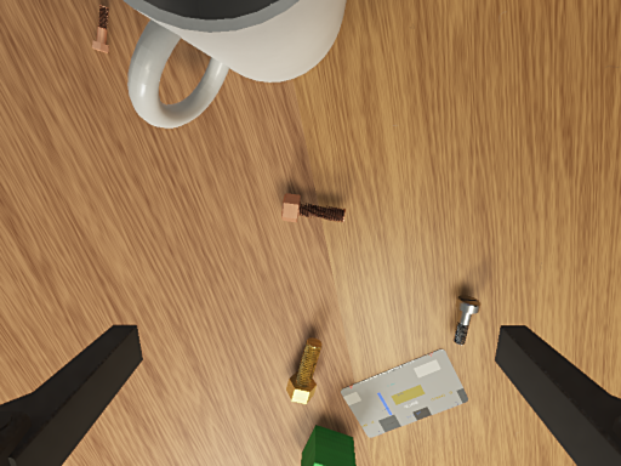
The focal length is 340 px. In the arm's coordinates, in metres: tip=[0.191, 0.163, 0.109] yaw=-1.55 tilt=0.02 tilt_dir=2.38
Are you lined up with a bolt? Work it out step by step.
Bolt: at (318, 211)
Spot straight below the gripper: (320, 216)
Offset right in the picture ~ -0.001 m
Offset up in the picture ~ 0.004 m
Picture right, in the arm's axes = (cos(yaw), sin(yaw)) = (cos(-1.55), sin(-1.55)) = (0.021, -1.000)
Picture up, in the arm's axes = (-sin(yaw), cos(yaw)) = (1.000, 0.021)
Move = offset right * picture right + offset up * picture up = -0.001 * (0.021, -1.000) + 0.004 * (1.000, 0.021) = (0.004, 0.001) m
New position = tip + move = (0.191, 0.163) + (0.004, 0.001) = (0.195, 0.164) m
Length of the move = sqrt(0.004**2 + 0.001**2) = 0.004 m
Lined up (within 0.02 m)? 0.004 < 0.02, so yes
